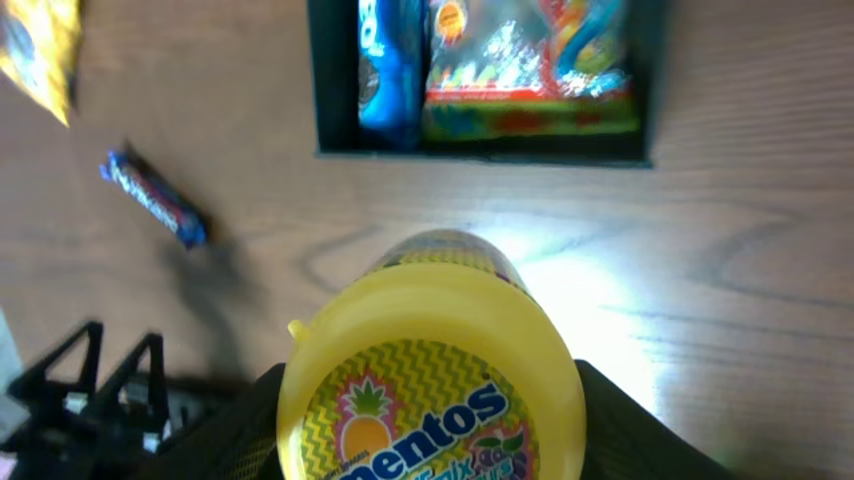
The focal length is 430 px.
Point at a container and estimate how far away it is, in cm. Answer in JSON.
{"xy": [431, 394], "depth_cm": 6.6}
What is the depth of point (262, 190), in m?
0.413
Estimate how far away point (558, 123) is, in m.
0.263
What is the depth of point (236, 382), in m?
0.515
